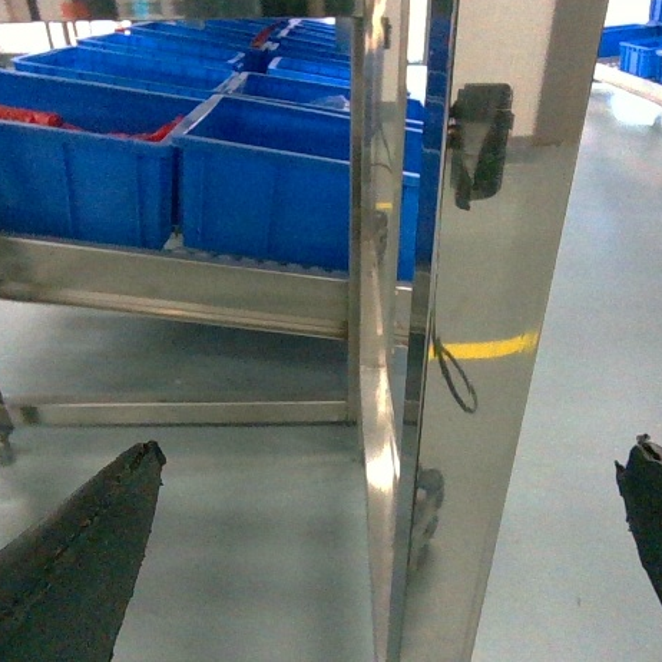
**is it lined up with the steel post at (499, 304) within 2 cm or not
Answer yes or no.**
No.

**What is the depth gap between the gripper fingertips and the steel post at (499, 304), along the approach direction only?**
8.8 cm.

